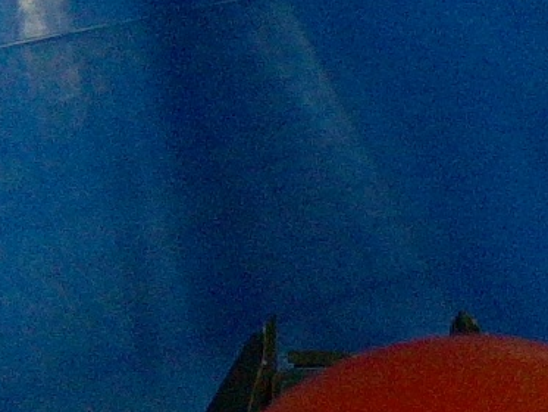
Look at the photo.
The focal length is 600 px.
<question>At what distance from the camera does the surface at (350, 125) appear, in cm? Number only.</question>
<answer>36.5</answer>
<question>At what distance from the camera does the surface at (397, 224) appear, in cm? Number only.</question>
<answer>32.7</answer>
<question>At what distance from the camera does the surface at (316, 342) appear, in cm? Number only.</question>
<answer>29.2</answer>
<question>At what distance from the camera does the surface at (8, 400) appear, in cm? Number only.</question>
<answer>28.1</answer>
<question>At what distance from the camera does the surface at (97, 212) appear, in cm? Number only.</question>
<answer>33.8</answer>
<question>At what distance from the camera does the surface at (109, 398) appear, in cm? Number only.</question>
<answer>28.0</answer>
